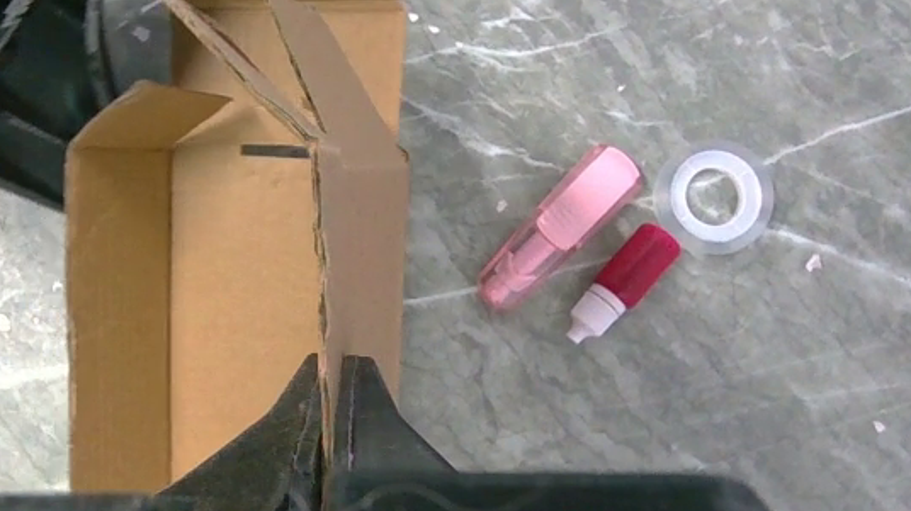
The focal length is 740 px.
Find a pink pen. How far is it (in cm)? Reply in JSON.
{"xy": [600, 184], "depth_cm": 31.2}
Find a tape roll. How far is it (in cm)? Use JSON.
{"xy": [721, 157], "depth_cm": 31.8}
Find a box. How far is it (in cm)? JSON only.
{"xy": [235, 187], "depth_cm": 27.0}
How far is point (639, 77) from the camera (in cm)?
32.8
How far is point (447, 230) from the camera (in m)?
0.324
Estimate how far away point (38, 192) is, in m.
0.261
